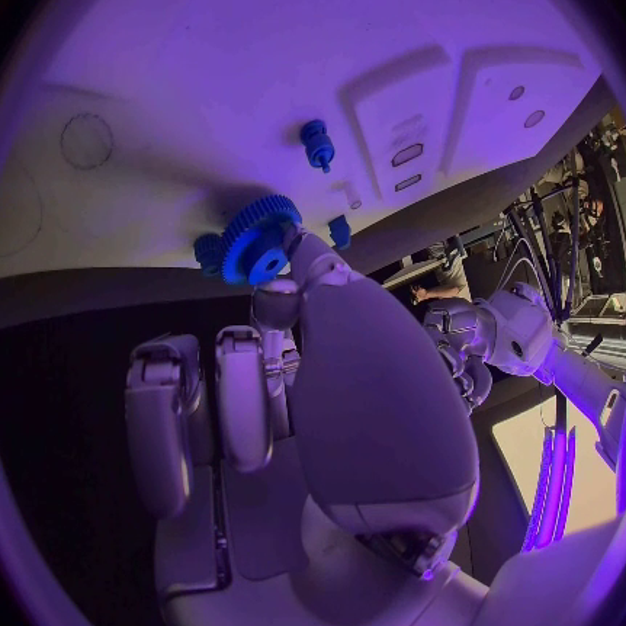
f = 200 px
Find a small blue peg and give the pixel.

column 320, row 144

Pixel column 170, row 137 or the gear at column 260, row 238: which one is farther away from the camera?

the gear at column 260, row 238

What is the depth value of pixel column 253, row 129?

7.0 centimeters

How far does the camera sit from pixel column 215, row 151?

7.1 centimeters

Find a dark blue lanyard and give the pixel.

not in this picture

